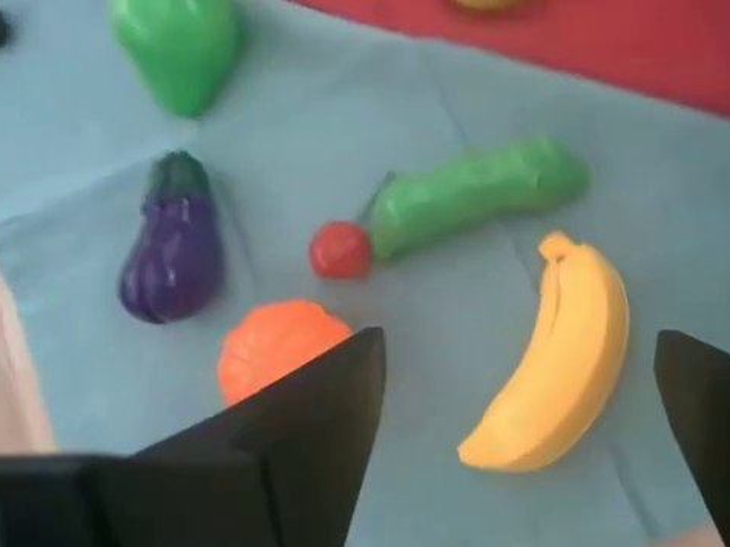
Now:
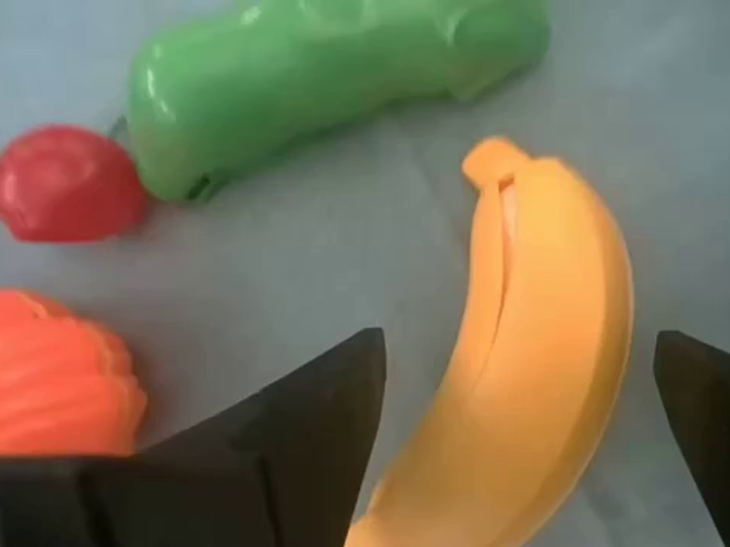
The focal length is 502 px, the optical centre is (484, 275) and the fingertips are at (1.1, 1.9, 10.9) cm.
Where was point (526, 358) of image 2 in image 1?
[567, 346]
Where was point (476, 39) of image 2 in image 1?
[548, 185]
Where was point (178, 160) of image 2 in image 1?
[395, 241]
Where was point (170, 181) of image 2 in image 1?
[387, 251]
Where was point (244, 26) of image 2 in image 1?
[437, 180]
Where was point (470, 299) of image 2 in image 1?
[538, 319]
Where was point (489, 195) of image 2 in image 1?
[552, 264]
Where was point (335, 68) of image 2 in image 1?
[476, 199]
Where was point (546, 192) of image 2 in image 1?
[582, 263]
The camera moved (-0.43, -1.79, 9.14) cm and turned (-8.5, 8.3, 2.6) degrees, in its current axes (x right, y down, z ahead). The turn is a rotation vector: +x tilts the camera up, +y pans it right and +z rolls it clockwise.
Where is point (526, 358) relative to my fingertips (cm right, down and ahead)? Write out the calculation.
In image 1: (567, 346)
Lens distortion: small
Without the rotation = (567, 346) rotated by (8.5, -8.3, -2.6) degrees = (494, 268)
Disparity in y = 268 - 358 = -90 px
Pixels from centre = 268 - 275 = -7 px
Depth = (focal length * move down - pixels from centre * move ahead) / disparity = (502 * (-1.79) - (-7) * 9.14) / (-90) = (-898.58 - (-63.98)) / (-90) = -834.6 / (-90) = 9.3 cm
Right of the camera = (x - centre x) * depth / focal length = (526 - 484) * 9.3 / 502 = 0.8 cm
Down from the camera = (y - centre y) * depth / focal length = (358 - 275) * 9.3 / 502 = 1.5 cm
Offset = (right, down, depth) - fingertips = (0.8, 1.5, 9.3) - (1.1, 1.9, 10.9) = (-0.3, -0.4, -1.6) cm
Between the fingers? yes
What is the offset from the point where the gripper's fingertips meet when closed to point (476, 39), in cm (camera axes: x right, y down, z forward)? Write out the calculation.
In image 1: (548, 185)
Lens distortion: small
Without the rotation = (548, 185) rotated by (8.5, -8.3, -2.6) degrees = (470, 105)
Disparity in y = 105 - 39 = 66 px
Pixels from centre = 105 - 275 = -170 px
Depth = (focal length * move down - pixels from centre * move ahead) / disparity = (502 * (-1.79) - (-170) * 9.14) / 66 = (-898.58 - (-1553.8)) / 66 = 655.22 / 66 = 9.9 cm
Right of the camera = (x - centre x) * depth / focal length = (476 - 484) * 9.9 / 502 = -0.2 cm
Down from the camera = (y - centre y) * depth / focal length = (39 - 275) * 9.9 / 502 = -4.7 cm
Offset = (right, down, depth) - fingertips = (-0.2, -4.7, 9.9) - (1.1, 1.9, 10.9) = (-1.3, -6.6, -1.0) cm
Between the fingers? no
